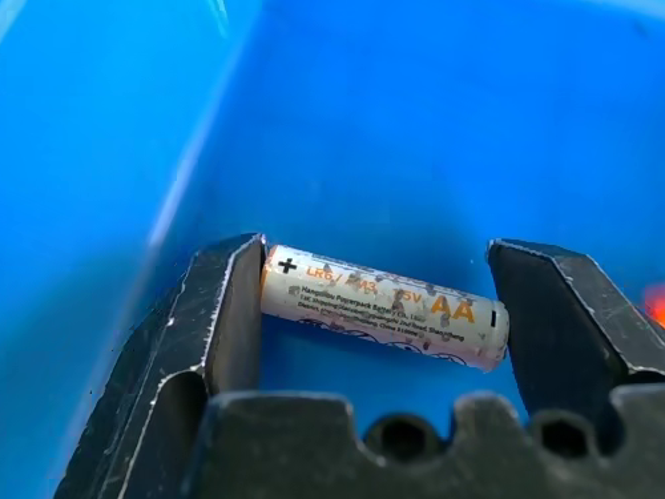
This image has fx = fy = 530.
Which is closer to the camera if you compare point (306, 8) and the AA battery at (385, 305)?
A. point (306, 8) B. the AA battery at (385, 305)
B
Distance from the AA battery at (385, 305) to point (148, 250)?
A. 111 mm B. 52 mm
B
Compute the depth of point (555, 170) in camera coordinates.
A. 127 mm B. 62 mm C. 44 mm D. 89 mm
A
